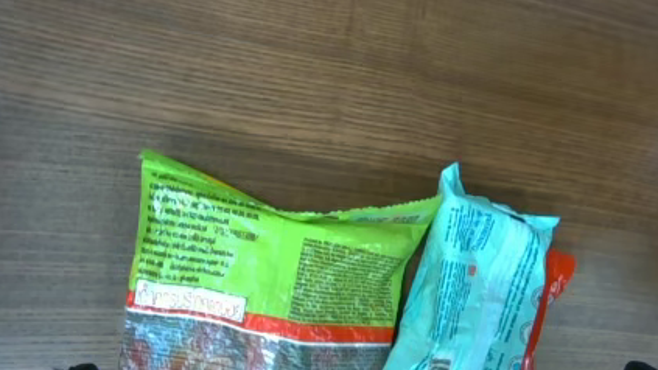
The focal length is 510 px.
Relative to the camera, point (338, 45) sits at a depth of 26.8 cm.
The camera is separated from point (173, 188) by 22.5 cm.
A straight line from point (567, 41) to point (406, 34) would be 10.2 cm long.
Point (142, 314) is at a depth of 23.2 cm.
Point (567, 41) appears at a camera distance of 29.5 cm.
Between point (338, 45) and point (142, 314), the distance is 16.3 cm.
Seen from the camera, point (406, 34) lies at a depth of 27.5 cm.
